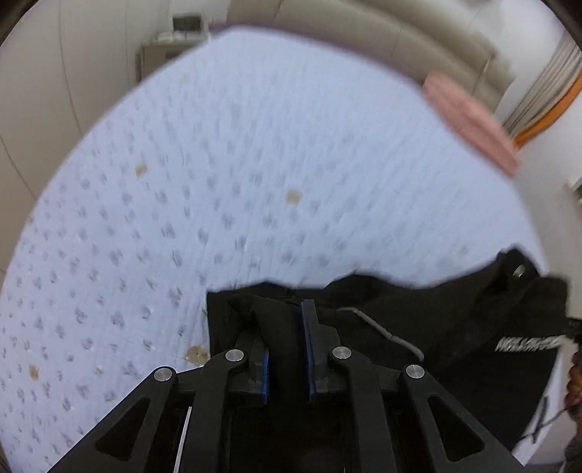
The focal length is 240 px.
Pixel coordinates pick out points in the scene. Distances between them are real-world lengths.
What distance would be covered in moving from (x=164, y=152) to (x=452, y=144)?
0.897 meters

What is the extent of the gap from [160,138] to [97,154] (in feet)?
0.377

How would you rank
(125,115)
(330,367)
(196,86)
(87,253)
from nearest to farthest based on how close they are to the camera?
(330,367)
(87,253)
(125,115)
(196,86)

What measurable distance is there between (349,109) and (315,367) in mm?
590

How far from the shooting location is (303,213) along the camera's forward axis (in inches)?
12.06

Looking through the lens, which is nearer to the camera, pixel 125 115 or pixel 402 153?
pixel 125 115

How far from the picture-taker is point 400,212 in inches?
14.40

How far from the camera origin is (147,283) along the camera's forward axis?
0.209m

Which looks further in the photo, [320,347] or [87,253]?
[87,253]

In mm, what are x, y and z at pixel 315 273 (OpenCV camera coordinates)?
(29, 42, 267)

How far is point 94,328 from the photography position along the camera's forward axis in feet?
0.543

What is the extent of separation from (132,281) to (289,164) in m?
0.269

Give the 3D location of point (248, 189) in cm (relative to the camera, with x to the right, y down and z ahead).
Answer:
(-5.6, -6.3, 30.4)

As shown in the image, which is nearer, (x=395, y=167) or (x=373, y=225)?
(x=373, y=225)

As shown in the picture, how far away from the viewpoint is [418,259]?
325mm

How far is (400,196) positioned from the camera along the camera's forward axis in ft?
1.276

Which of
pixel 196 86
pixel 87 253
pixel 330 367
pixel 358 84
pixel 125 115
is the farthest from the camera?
pixel 358 84

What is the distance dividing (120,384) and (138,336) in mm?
57

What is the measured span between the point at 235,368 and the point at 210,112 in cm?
42.9

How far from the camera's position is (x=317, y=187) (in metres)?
0.339

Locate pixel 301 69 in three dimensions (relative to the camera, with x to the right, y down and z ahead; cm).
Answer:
(3.5, -51.8, 59.7)

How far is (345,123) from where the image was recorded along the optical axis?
47.0 centimetres

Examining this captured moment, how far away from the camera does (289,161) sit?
0.353 metres
